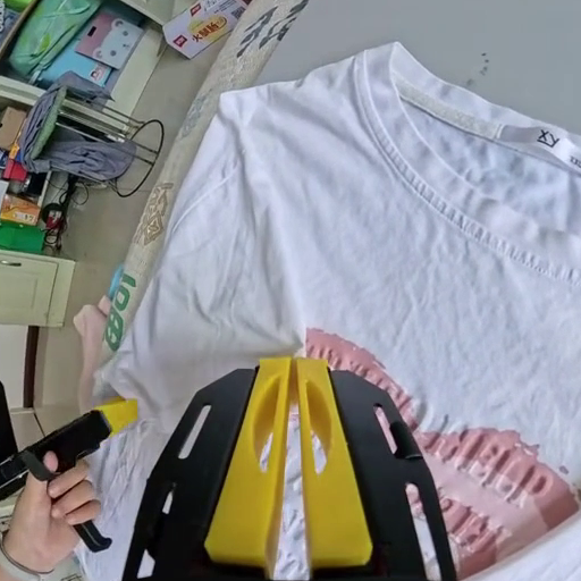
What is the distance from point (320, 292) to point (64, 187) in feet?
8.538

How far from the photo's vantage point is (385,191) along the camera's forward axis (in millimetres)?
209

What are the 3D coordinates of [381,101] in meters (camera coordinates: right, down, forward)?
(0.065, -0.143, 0.219)

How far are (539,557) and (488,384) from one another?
0.353ft

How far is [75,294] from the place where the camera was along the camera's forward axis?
5.960 ft

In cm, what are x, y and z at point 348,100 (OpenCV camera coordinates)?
(4.4, -15.0, 23.3)

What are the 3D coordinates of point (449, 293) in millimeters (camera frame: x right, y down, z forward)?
(92, -2, 174)

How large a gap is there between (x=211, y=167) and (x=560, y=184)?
0.866 ft

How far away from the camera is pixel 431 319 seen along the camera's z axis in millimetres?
177

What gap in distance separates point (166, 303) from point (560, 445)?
31.5cm

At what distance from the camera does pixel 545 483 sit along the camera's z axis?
4.63 inches

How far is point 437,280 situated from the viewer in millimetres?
180

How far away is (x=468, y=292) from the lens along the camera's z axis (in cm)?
16.9

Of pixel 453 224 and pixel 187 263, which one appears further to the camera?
pixel 187 263

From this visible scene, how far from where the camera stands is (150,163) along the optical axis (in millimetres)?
1469

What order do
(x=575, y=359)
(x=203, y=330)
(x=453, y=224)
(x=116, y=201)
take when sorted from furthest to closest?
(x=116, y=201), (x=203, y=330), (x=453, y=224), (x=575, y=359)

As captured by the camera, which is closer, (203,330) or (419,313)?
(419,313)

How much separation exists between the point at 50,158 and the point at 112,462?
1.756 m

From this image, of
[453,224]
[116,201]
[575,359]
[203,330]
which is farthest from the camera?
[116,201]

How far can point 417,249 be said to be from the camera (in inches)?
7.50

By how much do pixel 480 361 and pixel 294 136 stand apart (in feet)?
0.704

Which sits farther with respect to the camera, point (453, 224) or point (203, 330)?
point (203, 330)

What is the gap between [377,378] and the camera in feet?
0.628
